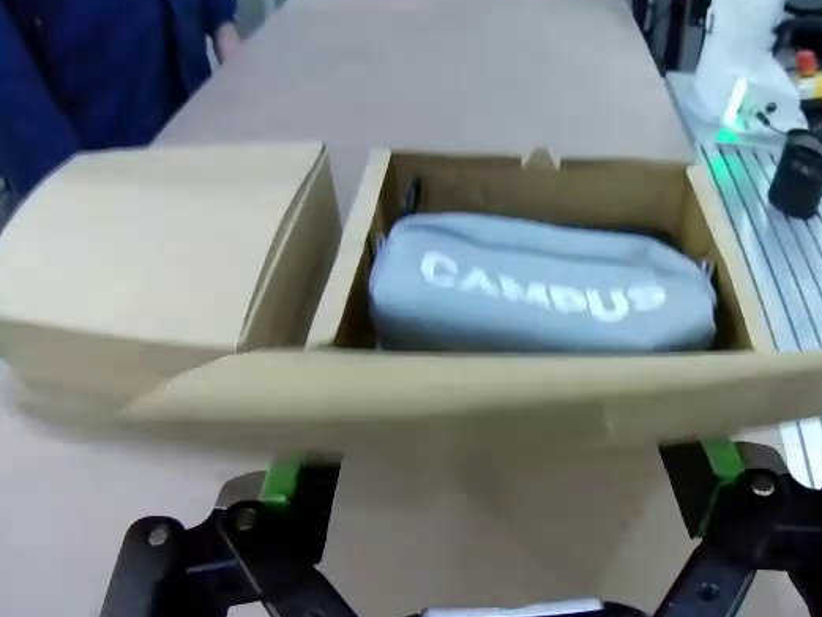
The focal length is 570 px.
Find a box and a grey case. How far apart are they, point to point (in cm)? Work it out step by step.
Box: pixel (706, 234), depth ≈ 35.5 cm
Grey case: pixel (537, 287), depth ≈ 33.0 cm
Difference in the image plane ≈ 12.1 cm
Depth difference = 35.5 - 33.0 = 2.5 cm
Straight-line distance = sqrt(difference in the image plane^2 + depth difference^2) = sqrt(12.1^2 + 2.5^2) = 12.4 cm
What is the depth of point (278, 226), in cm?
32.9
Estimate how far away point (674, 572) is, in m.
0.265
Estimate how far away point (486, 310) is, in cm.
31.0
